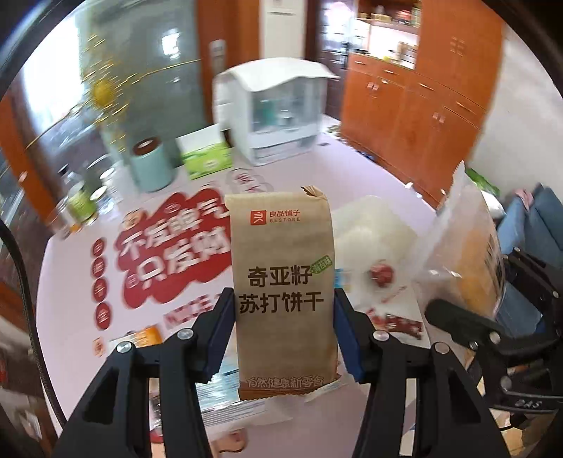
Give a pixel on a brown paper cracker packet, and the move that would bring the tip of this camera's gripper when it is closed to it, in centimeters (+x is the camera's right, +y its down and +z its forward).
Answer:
[282, 268], offset (0.1, -2.0, -2.2)

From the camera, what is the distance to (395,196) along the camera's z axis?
21.09 inches

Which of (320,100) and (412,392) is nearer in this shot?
(412,392)

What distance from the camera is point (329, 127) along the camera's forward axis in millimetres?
2379

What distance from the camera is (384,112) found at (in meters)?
1.551

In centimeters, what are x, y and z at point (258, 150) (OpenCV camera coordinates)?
(-5.7, -23.9, 55.1)

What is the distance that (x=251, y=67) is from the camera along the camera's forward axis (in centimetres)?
38.3

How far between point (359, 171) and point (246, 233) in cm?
58.3

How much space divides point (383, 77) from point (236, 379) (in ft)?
7.066

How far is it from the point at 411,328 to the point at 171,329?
0.417m

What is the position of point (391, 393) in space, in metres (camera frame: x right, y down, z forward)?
(0.030, 0.042, 0.042)

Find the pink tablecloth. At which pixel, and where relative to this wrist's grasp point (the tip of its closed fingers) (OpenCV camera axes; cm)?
(352, 169), offset (21.8, -24.2, 47.2)

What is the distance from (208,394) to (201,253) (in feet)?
0.876

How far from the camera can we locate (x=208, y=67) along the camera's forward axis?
451 millimetres

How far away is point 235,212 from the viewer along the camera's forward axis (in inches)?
4.50

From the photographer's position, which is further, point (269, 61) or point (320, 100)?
point (320, 100)

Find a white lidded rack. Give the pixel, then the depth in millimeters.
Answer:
(271, 113), 490 millimeters

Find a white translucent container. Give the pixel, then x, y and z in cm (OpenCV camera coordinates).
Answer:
[373, 229], at (20.3, -2.0, 44.0)

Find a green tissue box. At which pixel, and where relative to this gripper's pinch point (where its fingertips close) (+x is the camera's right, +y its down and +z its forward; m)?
(204, 155), offset (-0.205, -0.260, 0.403)

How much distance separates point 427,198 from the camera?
159.6 centimetres

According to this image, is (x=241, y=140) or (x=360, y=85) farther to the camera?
(x=360, y=85)

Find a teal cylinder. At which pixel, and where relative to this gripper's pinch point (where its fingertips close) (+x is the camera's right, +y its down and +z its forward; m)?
(151,166), offset (-0.338, -0.226, 0.346)

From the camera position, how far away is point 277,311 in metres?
0.105
